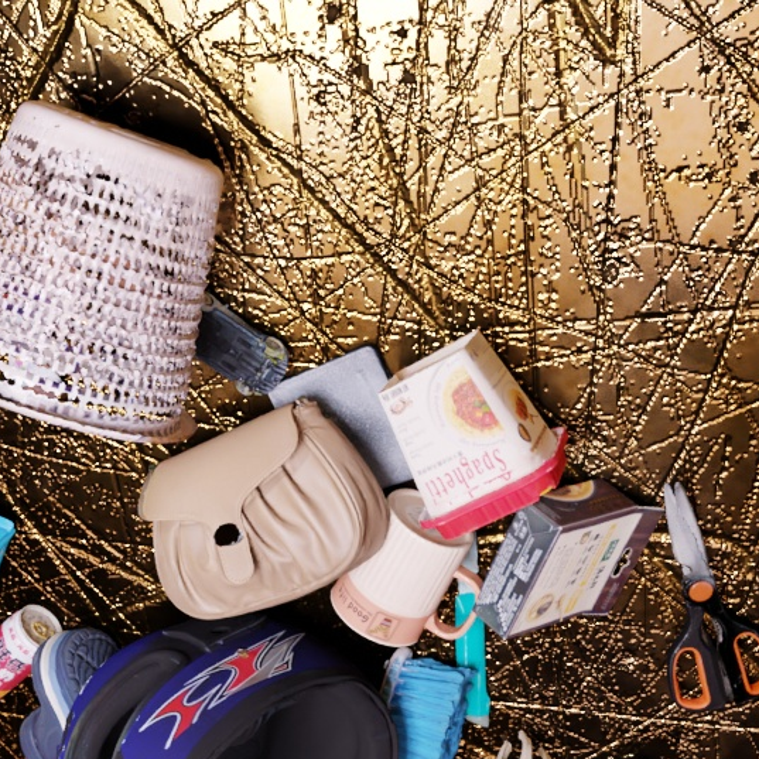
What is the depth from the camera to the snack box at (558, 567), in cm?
102.9
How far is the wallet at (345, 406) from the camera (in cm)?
105.2
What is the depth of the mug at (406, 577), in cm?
106.7
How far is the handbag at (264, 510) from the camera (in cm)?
104.4
